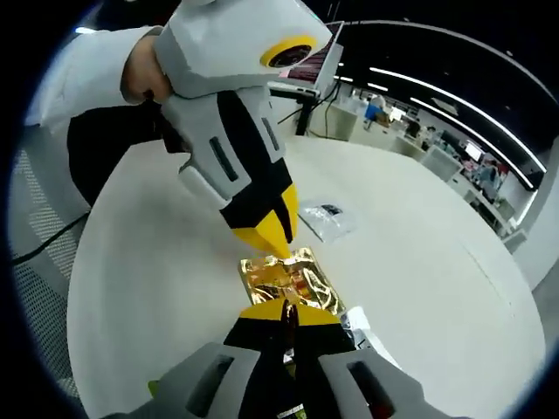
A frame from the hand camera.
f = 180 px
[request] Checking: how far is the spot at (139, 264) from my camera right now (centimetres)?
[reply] approximately 11.0 centimetres
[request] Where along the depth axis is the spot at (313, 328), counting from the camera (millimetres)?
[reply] approximately 73 millimetres
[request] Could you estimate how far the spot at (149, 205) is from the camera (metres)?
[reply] approximately 0.161 metres
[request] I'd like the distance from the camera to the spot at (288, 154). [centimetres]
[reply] approximately 34.2 centimetres
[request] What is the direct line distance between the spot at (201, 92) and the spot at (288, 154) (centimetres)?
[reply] approximately 28.7 centimetres
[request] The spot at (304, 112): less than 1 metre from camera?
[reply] yes
